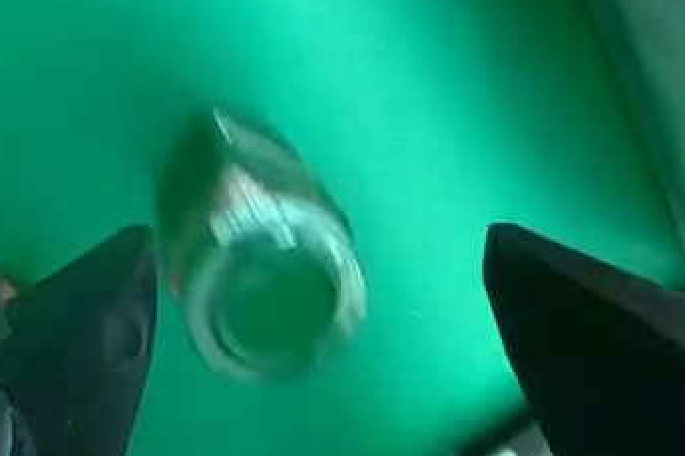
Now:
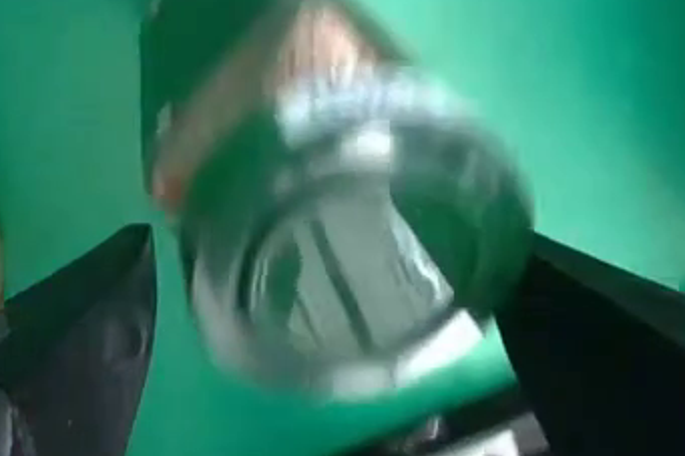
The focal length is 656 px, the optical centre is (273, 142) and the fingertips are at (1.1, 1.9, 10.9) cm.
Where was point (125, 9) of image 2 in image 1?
[143, 177]
